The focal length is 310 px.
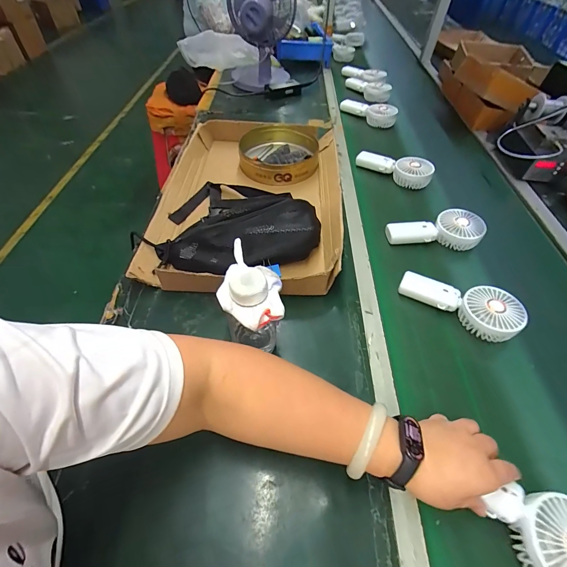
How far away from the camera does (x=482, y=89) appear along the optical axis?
896 millimetres

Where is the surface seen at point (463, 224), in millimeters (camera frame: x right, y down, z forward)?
(351, -115, 602)

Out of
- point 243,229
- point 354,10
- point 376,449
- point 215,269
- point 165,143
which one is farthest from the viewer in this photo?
point 354,10

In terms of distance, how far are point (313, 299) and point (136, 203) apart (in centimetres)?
158.0

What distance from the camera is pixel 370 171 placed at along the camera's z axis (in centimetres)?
78.8

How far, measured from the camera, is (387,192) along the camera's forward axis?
2.510 feet

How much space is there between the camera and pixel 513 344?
481 millimetres

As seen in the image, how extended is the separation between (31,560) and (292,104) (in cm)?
112.3

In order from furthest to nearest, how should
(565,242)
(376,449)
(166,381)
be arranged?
(565,242) → (376,449) → (166,381)

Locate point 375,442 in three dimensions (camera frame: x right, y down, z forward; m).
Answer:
(0.085, 0.148, 0.288)

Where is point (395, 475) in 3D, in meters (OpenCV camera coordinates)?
(0.102, 0.175, 0.284)

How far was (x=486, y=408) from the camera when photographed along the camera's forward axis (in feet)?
1.42

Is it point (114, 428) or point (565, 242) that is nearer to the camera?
point (114, 428)

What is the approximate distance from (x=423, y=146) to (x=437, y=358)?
658mm

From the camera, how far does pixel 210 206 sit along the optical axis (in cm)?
63.1

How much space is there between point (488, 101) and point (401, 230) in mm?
585

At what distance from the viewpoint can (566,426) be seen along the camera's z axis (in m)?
0.42

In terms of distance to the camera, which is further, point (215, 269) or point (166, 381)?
point (215, 269)

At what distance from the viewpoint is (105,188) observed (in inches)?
68.63

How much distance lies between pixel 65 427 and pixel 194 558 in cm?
22.5

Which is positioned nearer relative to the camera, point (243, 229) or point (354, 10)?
point (243, 229)

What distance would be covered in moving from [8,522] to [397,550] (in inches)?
13.28

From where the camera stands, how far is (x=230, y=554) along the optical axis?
0.31 m
